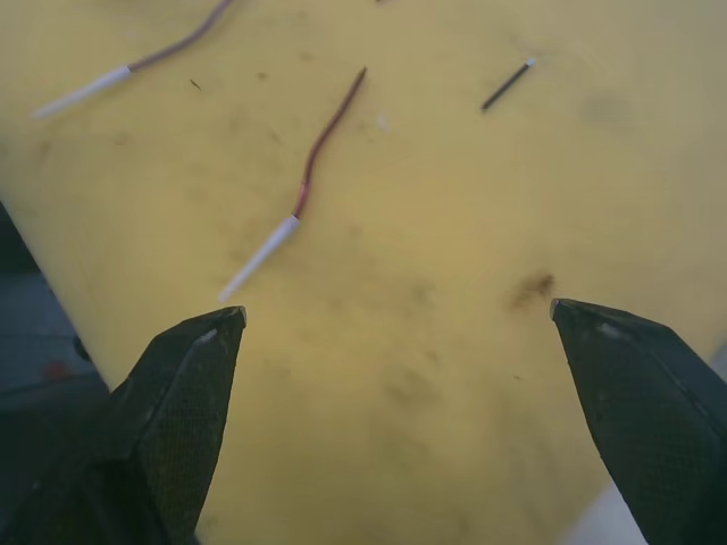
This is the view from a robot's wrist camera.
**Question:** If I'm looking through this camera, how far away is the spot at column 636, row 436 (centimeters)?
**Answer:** The camera is 7.3 centimeters from the spot at column 636, row 436.

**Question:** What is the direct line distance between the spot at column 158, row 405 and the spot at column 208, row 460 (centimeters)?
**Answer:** ~2.2 centimeters

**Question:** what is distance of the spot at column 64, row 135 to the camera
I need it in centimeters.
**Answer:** Roughly 18.2 centimeters.

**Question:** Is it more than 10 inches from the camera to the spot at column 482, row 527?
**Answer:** No.

